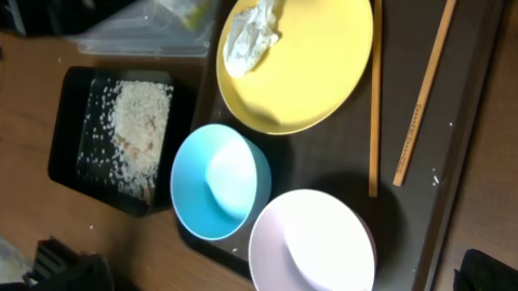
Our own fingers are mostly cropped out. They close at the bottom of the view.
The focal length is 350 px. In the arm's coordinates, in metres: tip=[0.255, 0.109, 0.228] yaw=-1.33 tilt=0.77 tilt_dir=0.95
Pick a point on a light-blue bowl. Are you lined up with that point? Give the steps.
Light-blue bowl: at (222, 174)
Where the gripper would land if it went straight down: (426, 228)
Error right in the image ≈ -0.222 m
Error up in the image ≈ 0.052 m
Image right, in the arm's axes = (cos(yaw), sin(yaw)) = (cos(-1.33), sin(-1.33)) = (0.238, -0.971)
Image up, in the arm's axes = (-sin(yaw), cos(yaw)) = (0.971, 0.238)
Move = error right × image right + error up × image up = -0.222 × (0.238, -0.971) + 0.052 × (0.971, 0.238) = (-0.002, 0.228) m
Target = tip + move = (0.255, 0.109) + (-0.002, 0.228) = (0.253, 0.337) m
Length of the move = √((-0.002)² + 0.228²) = 0.228 m
Lined up (within 0.02 m)? 0.228 ≥ 0.02, so no
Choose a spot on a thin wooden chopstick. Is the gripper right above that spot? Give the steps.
Thin wooden chopstick: at (443, 28)
Where the gripper would land if it went straight down: (426, 228)
Error right in the image ≈ 0.022 m
Error up in the image ≈ 0.168 m
Image right, in the arm's axes = (cos(yaw), sin(yaw)) = (cos(-1.33), sin(-1.33)) = (0.238, -0.971)
Image up, in the arm's axes = (-sin(yaw), cos(yaw)) = (0.971, 0.238)
Move = error right × image right + error up × image up = 0.022 × (0.238, -0.971) + 0.168 × (0.971, 0.238) = (0.168, 0.019) m
Target = tip + move = (0.255, 0.109) + (0.168, 0.019) = (0.423, 0.128) m
Length of the move = √(0.168² + 0.019²) = 0.169 m
Lined up (within 0.02 m)? 0.169 ≥ 0.02, so no
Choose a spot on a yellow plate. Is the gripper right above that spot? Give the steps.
Yellow plate: at (299, 84)
Where the gripper would land if it went straight down: (426, 228)
Error right in the image ≈ -0.118 m
Error up in the image ≈ 0.142 m
Image right, in the arm's axes = (cos(yaw), sin(yaw)) = (cos(-1.33), sin(-1.33)) = (0.238, -0.971)
Image up, in the arm's axes = (-sin(yaw), cos(yaw)) = (0.971, 0.238)
Move = error right × image right + error up × image up = -0.118 × (0.238, -0.971) + 0.142 × (0.971, 0.238) = (0.110, 0.148) m
Target = tip + move = (0.255, 0.109) + (0.110, 0.148) = (0.365, 0.257) m
Length of the move = √(0.110² + 0.148²) = 0.184 m
Lined up (within 0.02 m)? 0.184 ≥ 0.02, so no
